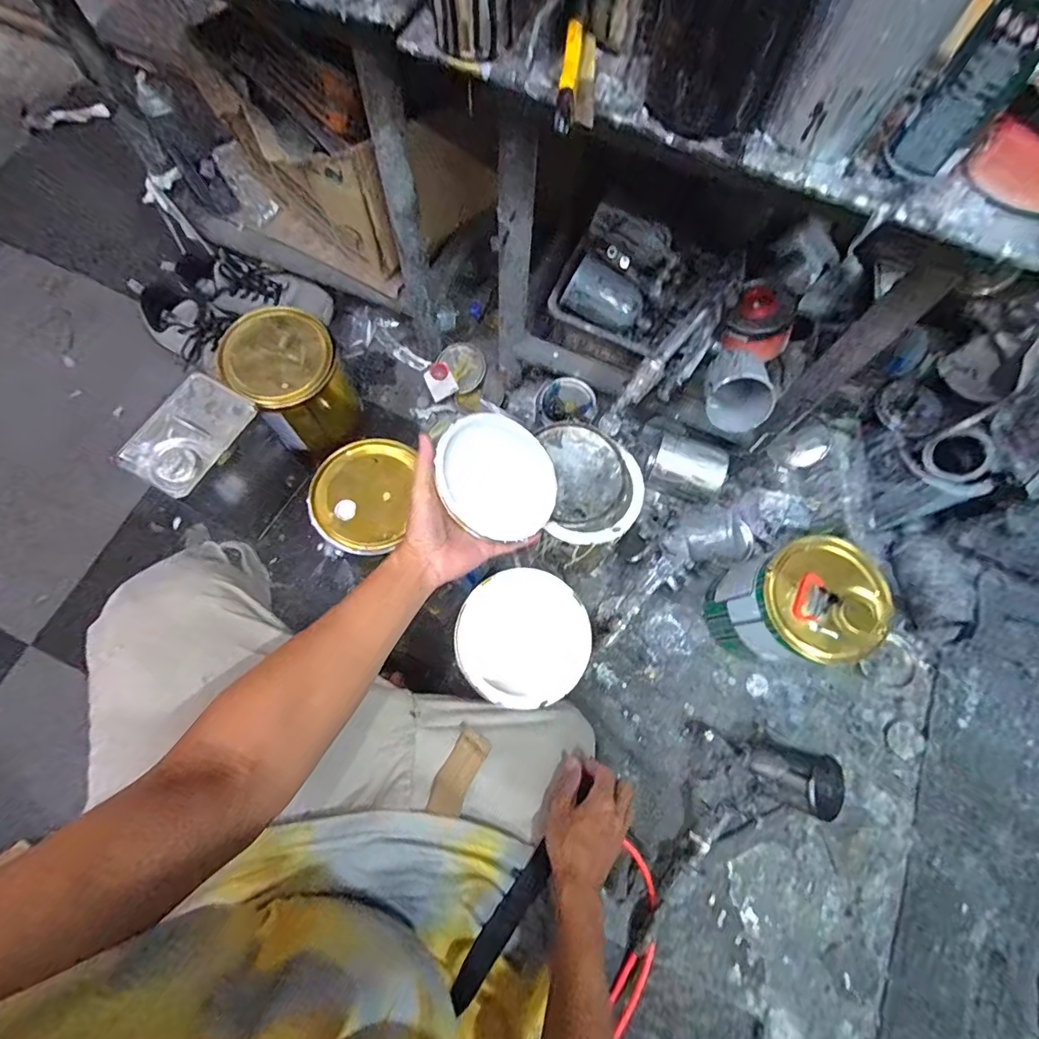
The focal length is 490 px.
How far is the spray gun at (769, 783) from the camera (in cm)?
69.1
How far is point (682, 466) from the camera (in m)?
0.822
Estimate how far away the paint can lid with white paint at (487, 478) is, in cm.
57.3
